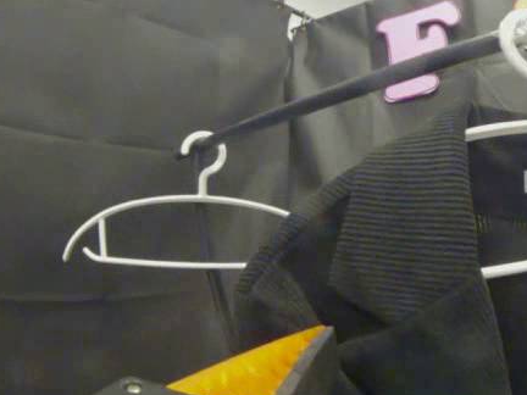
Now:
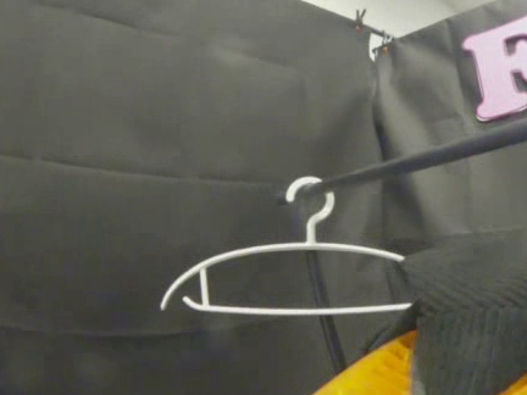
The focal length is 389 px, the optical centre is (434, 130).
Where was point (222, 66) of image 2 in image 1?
[141, 35]
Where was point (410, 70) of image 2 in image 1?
[325, 50]
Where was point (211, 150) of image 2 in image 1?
[122, 117]
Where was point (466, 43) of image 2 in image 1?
[381, 26]
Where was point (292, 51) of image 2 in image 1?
[210, 25]
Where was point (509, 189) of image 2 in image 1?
hidden
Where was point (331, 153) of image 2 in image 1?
[237, 126]
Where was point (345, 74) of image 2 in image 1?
[261, 51]
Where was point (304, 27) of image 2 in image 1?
[225, 2]
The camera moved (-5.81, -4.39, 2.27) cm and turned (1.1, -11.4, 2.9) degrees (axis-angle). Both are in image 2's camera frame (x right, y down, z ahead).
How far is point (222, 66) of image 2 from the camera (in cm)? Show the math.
In image 1: (141, 35)
Lens distortion: too large to triangulate
Estimated depth ≈ 100.4 cm
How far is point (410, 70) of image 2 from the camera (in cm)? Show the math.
In image 1: (325, 50)
Lens distortion: too large to triangulate
Estimated depth ≈ 140.4 cm
